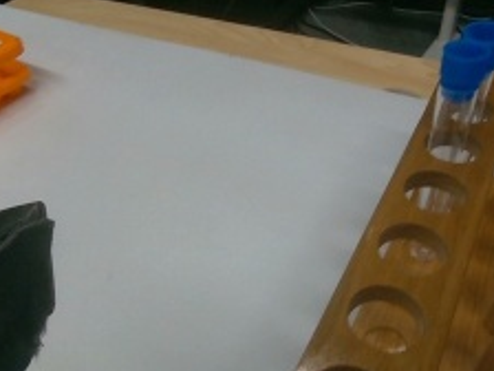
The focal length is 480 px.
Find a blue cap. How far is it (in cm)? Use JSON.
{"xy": [464, 67], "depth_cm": 17.1}
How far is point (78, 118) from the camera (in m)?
0.391
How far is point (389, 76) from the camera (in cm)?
43.5
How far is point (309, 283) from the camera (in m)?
0.255
